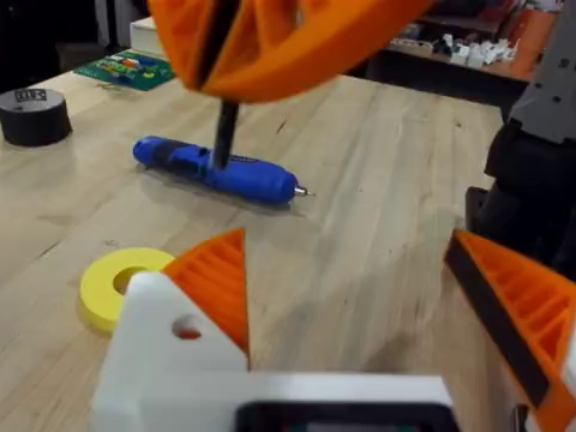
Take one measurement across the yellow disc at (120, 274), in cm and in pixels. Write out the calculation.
Physical size ≈ 8.0 cm
Edges: (84, 317), (142, 249)
Size in the image = √((142 - 84)² + (317 - 249)²) = 89 px
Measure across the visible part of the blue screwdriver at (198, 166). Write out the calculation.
Physical size ≈ 21.9 cm
Edges: (133, 152), (310, 192)
Size in the image = √((310 - 133)² + (192 - 152)²) = 181 px
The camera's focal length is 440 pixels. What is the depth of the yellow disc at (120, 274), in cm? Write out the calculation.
Depth = focal length × physical size / size in the image = 440 × 8.0 / 89 = 39.6 cm
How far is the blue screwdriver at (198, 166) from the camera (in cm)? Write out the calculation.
Depth = focal length × physical size / size in the image = 440 × 21.9 / 181 = 53.2 cm
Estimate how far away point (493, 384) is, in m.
0.337
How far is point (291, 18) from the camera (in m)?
0.084
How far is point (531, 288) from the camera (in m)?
0.178
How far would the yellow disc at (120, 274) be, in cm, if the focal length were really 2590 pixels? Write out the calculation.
Depth = focal length × physical size / size in the image = 2590 × 8.0 / 89 = 232.8 cm
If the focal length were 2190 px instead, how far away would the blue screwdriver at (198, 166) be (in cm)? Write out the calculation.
Depth = focal length × physical size / size in the image = 2190 × 21.9 / 181 = 265.0 cm
